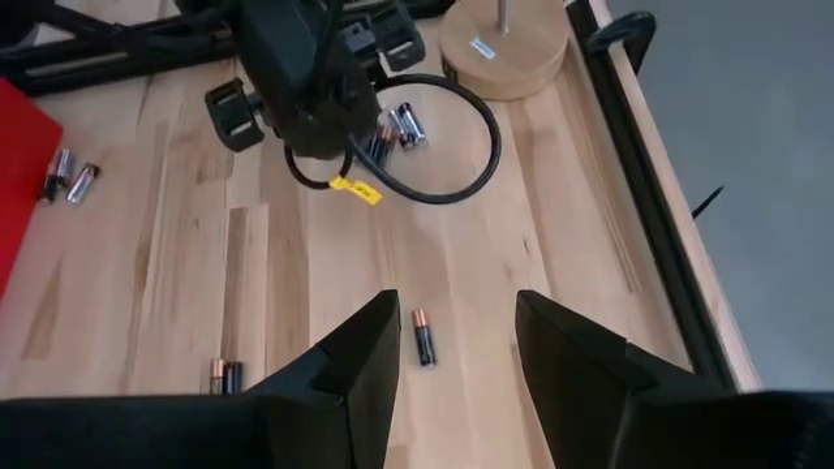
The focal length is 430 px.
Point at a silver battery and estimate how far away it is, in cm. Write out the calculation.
Pixel: (91, 170)
Endpoints: (70, 202), (93, 166)
Apparent size = √((93 − 70)² + (202 − 166)²) = 43 px
Real size ≈ 4.8 cm
Distance = focal length × real size / apparent size = 430 × 4.8 / 43 = 48.0 cm
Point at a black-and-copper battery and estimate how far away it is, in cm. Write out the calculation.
Pixel: (426, 353)
Endpoints: (417, 311), (429, 366)
Apparent size = √((429 − 417)² + (366 − 311)²) = 56 px
Real size ≈ 4.9 cm
Distance = focal length × real size / apparent size = 430 × 4.9 / 56 = 37.6 cm
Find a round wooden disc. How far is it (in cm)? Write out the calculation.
Pixel: (504, 65)
Endpoints: (441, 50), (564, 50)
Apparent size = 564 − 441 = 123 px
Real size ≈ 12.9 cm
Distance = focal length × real size / apparent size = 430 × 12.9 / 123 = 45.1 cm
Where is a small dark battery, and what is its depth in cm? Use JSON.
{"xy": [232, 377], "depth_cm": 37.8}
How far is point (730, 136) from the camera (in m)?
1.337
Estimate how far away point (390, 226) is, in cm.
42.3
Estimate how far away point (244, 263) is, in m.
0.429
